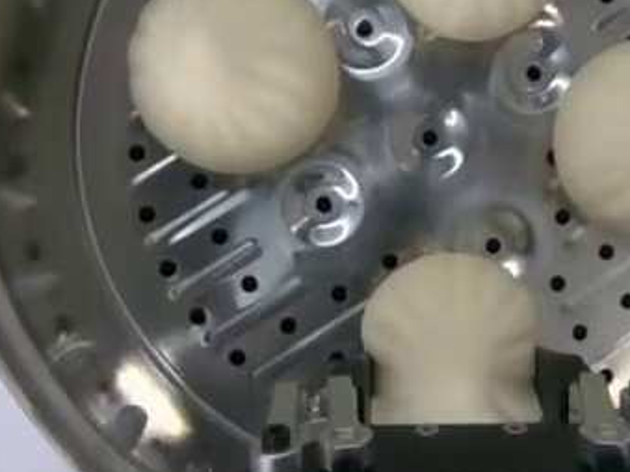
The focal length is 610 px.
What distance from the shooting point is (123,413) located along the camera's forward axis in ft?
0.730

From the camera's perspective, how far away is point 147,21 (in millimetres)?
223

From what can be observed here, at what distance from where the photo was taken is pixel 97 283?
0.257 metres

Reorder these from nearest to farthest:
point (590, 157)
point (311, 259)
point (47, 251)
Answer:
1. point (590, 157)
2. point (47, 251)
3. point (311, 259)

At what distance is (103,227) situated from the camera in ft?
0.869

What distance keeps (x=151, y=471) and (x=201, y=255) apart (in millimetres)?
89

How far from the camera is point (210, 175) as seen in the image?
26.3 cm

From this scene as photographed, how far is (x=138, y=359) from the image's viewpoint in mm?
256

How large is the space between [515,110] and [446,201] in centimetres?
4.8

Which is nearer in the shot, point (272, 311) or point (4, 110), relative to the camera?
point (4, 110)

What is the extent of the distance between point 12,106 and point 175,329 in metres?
0.101

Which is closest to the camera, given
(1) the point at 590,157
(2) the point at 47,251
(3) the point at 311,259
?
(1) the point at 590,157

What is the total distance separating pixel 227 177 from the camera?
0.262 m

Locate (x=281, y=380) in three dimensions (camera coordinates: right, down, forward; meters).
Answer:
(-0.013, 0.059, 0.260)

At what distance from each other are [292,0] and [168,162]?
0.086 metres

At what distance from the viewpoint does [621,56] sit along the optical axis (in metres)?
0.201

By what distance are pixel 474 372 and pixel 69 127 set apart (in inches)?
7.10

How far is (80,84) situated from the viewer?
259 millimetres

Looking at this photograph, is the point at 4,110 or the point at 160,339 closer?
the point at 4,110

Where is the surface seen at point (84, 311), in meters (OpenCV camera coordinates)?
(-0.082, 0.027, 0.242)

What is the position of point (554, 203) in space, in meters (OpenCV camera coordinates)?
(0.100, -0.014, 0.244)

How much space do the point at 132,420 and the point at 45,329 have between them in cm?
4.2
